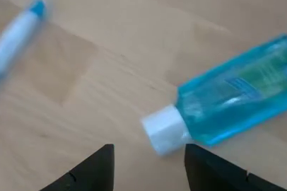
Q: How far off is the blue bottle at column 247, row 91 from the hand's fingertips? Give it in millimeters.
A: About 61mm.
